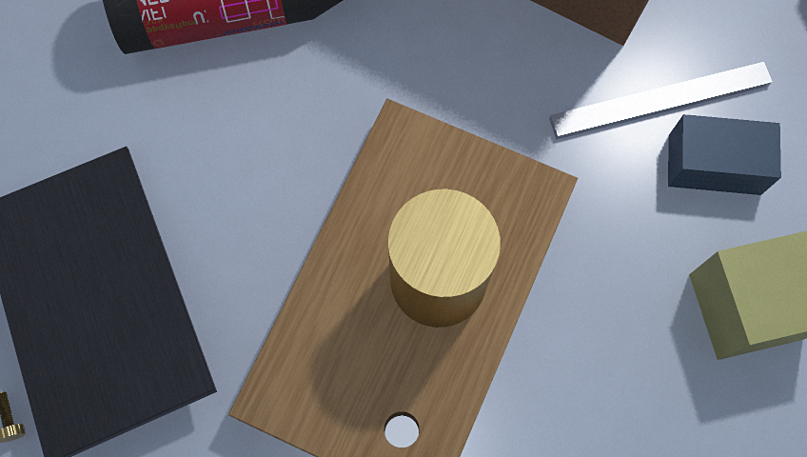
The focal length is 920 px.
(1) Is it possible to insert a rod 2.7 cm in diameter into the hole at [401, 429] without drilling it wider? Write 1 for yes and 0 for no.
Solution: 0
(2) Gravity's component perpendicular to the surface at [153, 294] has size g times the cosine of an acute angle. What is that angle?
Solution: 9°
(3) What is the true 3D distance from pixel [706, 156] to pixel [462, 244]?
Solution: 14.1 cm
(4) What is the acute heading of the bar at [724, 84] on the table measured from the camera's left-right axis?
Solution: 15°
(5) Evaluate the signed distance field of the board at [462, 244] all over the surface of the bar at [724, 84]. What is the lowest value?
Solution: 2.2 cm
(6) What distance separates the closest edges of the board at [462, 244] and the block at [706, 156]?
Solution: 4.7 cm
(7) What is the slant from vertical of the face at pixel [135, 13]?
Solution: 44°
